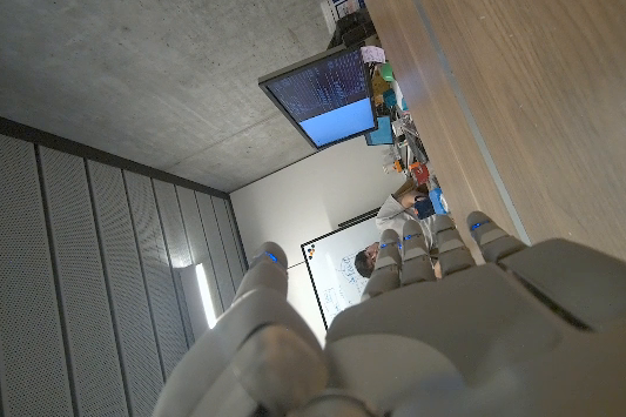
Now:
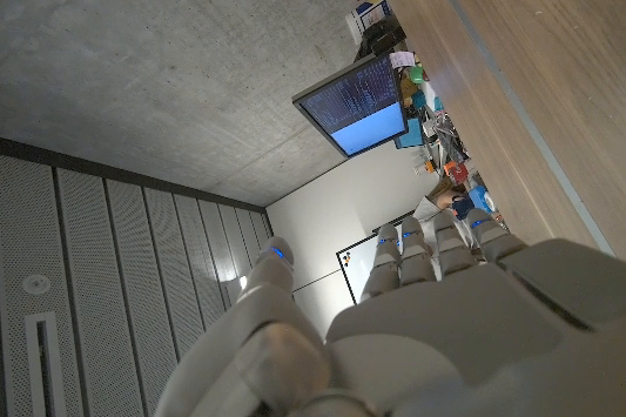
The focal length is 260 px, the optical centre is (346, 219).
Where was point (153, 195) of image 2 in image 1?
[98, 169]
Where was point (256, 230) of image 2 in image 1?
[218, 217]
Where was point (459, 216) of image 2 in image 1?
[421, 216]
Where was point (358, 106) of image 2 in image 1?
[329, 97]
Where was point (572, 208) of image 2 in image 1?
[506, 211]
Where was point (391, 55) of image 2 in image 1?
[363, 49]
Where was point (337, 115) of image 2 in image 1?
[306, 104]
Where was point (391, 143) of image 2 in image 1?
[361, 139]
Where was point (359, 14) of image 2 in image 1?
[335, 3]
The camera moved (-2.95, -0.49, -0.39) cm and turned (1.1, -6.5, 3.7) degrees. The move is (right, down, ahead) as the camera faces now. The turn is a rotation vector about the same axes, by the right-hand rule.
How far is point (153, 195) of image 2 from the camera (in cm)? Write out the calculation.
Same point in image 1: (98, 169)
Lens distortion: small
Without the rotation = (98, 169) rotated by (-1.1, 6.5, -3.7) degrees = (147, 192)
Disparity in x = 147 - 153 = -6 px, too small to triangulate
Depth by eye ≈ 164.3 cm
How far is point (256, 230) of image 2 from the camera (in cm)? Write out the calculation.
Same point in image 1: (218, 217)
Lens distortion: small
Without the rotation = (218, 217) rotated by (-1.1, 6.5, -3.7) degrees = (253, 229)
Disparity in x = 253 - 256 = -3 px, too small to triangulate
Depth by eye ≈ 248.2 cm
